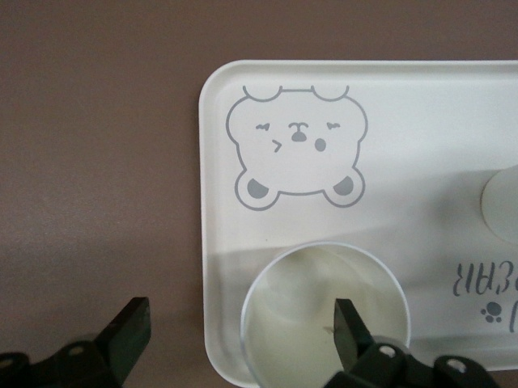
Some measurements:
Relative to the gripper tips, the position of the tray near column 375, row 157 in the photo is higher.
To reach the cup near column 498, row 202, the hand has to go right.
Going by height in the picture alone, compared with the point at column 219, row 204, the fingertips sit lower.
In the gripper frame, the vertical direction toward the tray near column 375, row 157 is up.
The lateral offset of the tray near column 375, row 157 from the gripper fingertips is 0.094 m right.
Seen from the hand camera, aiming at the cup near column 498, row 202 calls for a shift up.
